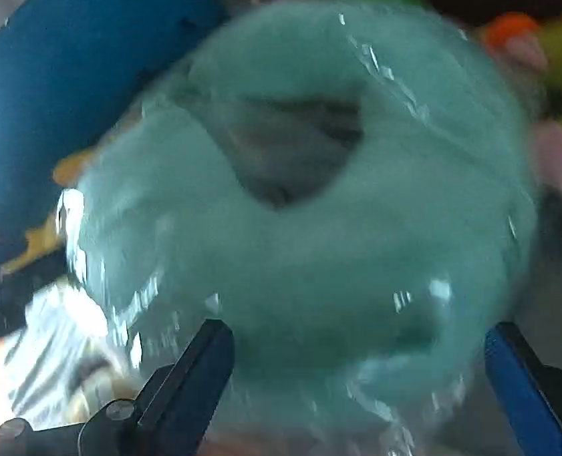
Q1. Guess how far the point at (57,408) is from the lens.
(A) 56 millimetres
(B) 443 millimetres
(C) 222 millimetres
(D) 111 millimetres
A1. (B)

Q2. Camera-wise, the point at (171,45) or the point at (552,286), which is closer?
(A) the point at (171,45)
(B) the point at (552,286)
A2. (B)

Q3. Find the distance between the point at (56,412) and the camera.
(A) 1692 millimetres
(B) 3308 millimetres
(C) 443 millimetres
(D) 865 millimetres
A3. (C)

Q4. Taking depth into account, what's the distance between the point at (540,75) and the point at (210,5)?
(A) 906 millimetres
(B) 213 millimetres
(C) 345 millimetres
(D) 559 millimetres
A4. (D)

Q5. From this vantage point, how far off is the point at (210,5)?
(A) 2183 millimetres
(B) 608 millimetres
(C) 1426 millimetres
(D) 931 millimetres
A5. (B)

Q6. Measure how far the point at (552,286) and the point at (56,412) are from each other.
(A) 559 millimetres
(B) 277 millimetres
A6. (A)

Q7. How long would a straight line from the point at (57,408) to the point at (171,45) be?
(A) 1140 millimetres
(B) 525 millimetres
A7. (B)

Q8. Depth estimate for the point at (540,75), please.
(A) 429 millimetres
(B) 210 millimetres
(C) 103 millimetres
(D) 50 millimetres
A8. (B)

